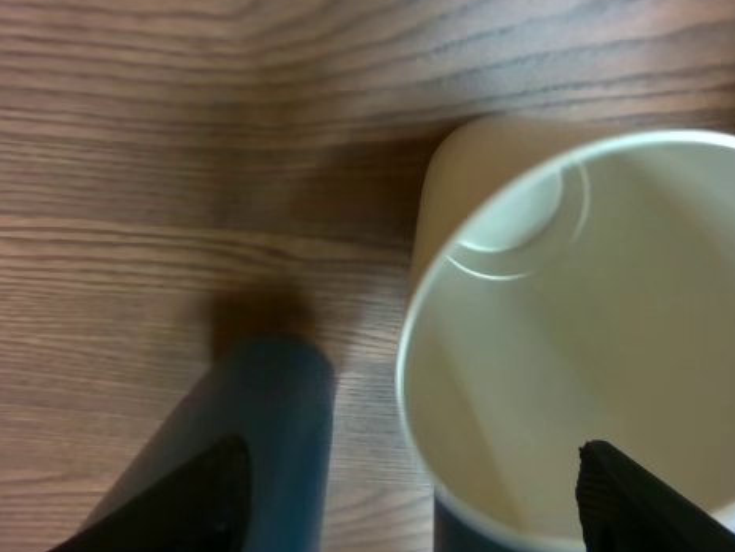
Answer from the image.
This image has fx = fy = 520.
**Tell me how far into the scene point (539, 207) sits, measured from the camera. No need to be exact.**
Somewhere near 24 cm.

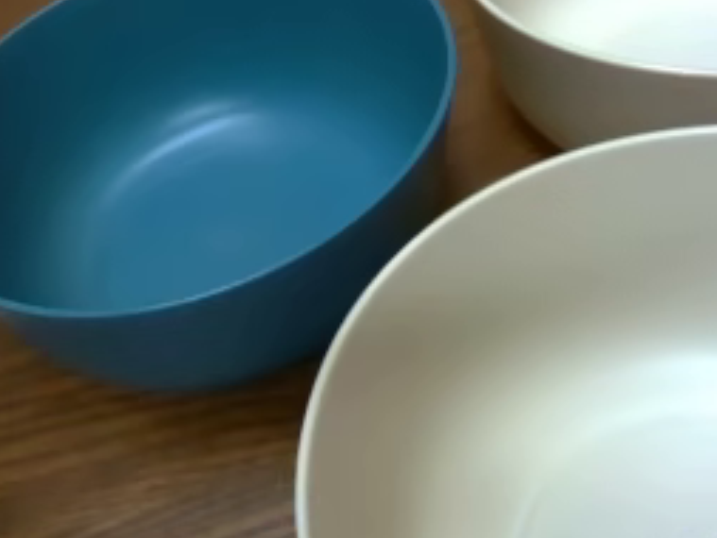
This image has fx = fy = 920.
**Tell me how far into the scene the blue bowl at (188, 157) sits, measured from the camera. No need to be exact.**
Somewhere near 34 cm.

